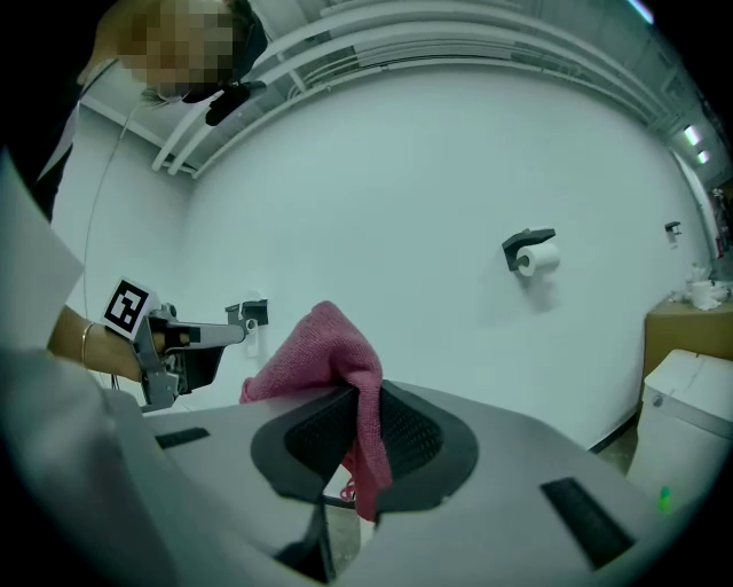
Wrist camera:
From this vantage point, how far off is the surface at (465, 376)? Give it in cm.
The depth is 49.4 centimeters.
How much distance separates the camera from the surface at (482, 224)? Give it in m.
The depth is 0.522 meters.
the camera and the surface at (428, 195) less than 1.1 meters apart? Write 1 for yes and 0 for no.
1
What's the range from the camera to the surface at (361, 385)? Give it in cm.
I'd say 9.5 centimeters.
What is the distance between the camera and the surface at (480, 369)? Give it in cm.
48.4 centimeters, roughly.
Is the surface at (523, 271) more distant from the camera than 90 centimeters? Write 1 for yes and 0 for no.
0
